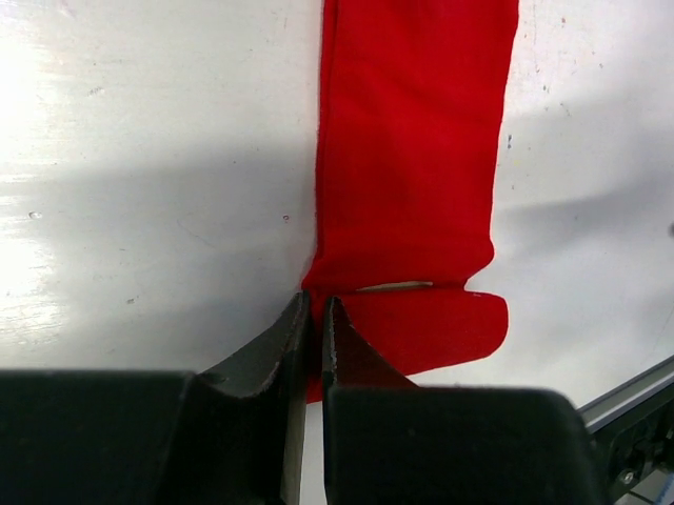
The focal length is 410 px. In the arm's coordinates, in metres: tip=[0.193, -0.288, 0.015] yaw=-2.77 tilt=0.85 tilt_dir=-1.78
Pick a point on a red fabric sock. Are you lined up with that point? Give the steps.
Red fabric sock: pixel (415, 71)
Spot straight below the gripper: (307, 297)
Offset right in the picture ≈ 0.041 m
Offset up in the picture ≈ 0.084 m
Picture right, in the arm's axes = (cos(yaw), sin(yaw)) = (cos(-2.77), sin(-2.77)) = (-0.932, -0.363)
Picture up, in the arm's axes = (-sin(yaw), cos(yaw)) = (0.363, -0.932)
Move = offset right · picture right + offset up · picture up = 0.041 · (-0.932, -0.363) + 0.084 · (0.363, -0.932) = (-0.008, -0.093) m
Goal = tip + move = (0.193, -0.288) + (-0.008, -0.093) = (0.185, -0.381) m
Distance to move = √((-0.008)² + (-0.093)²) = 0.093 m
Lined up (within 0.02 m)? 0.093 ≥ 0.02, so no
